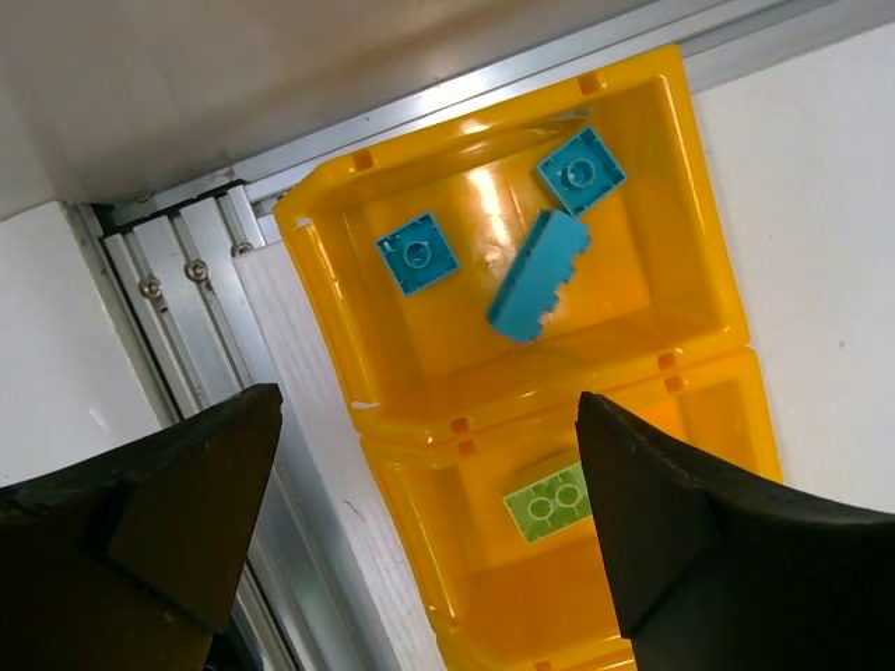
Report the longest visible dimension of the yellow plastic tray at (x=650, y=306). Approximately 0.176 m.
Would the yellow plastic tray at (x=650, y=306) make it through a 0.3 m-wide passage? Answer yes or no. Yes.
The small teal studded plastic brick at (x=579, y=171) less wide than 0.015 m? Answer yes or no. No.
